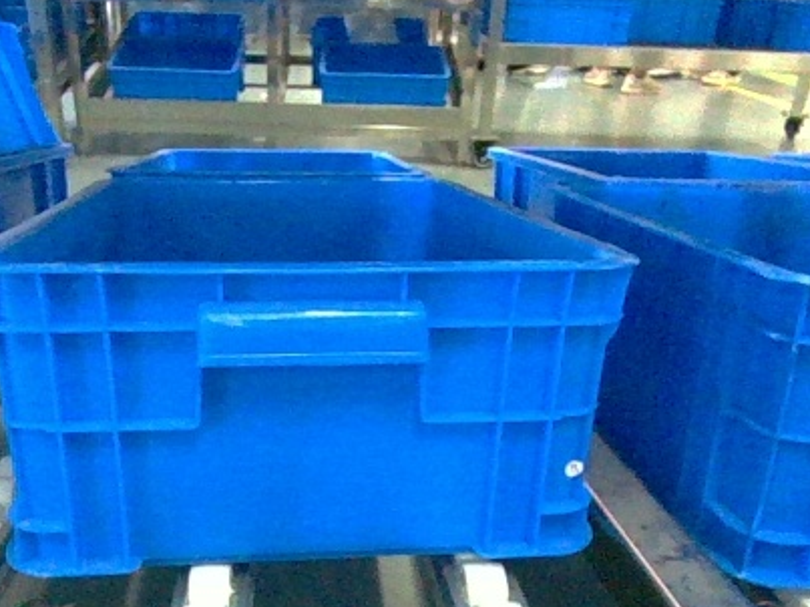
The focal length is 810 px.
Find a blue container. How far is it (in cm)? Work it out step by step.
Location: (242, 364)
Edges: (1, 379), (602, 354)
Apparent size = √((602 - 1)² + (379 - 354)²) = 602 px
Actual size ≈ 28.9 cm
Distance = focal length × actual size / apparent size = 810 × 28.9 / 602 = 38.9 cm
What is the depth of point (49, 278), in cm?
35.5
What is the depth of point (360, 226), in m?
0.786
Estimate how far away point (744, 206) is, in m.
0.759
